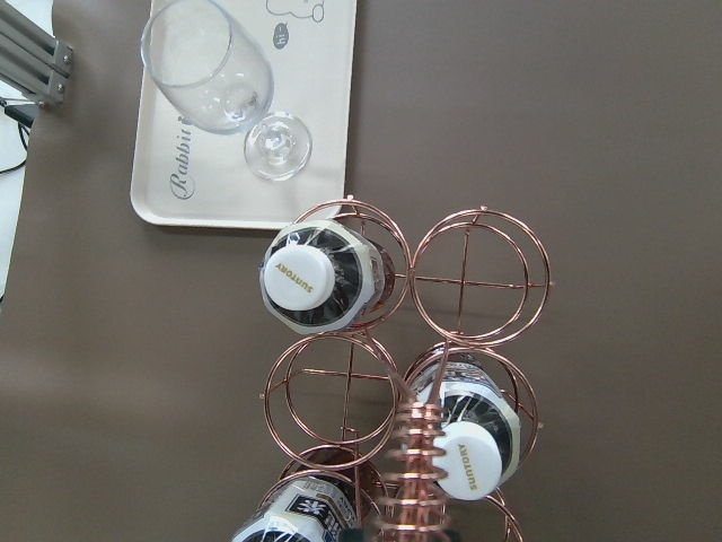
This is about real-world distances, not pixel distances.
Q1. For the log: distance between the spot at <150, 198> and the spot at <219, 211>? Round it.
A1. 8 centimeters

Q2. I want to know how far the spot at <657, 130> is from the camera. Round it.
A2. 48 centimeters

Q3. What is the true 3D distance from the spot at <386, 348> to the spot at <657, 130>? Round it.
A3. 32 centimeters

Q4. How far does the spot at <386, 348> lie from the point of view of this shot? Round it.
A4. 51 centimeters

